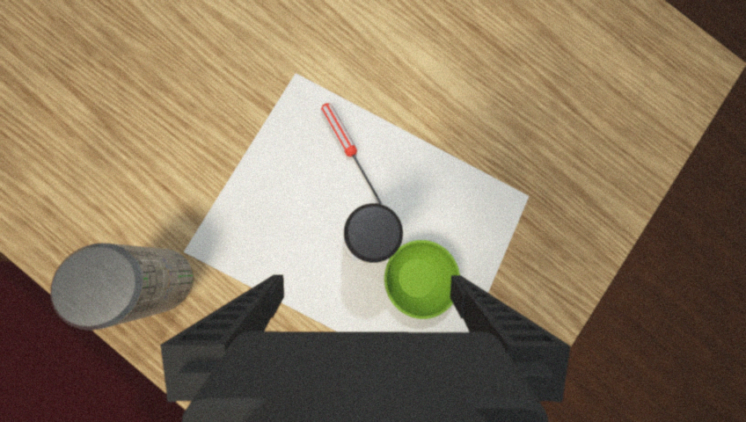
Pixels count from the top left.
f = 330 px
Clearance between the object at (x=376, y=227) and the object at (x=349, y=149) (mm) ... 25
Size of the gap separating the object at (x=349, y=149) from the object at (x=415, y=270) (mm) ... 61
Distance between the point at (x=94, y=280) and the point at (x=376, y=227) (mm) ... 246
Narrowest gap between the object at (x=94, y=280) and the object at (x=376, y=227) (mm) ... 179
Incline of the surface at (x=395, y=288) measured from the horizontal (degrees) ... 50
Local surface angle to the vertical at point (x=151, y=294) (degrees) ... 0
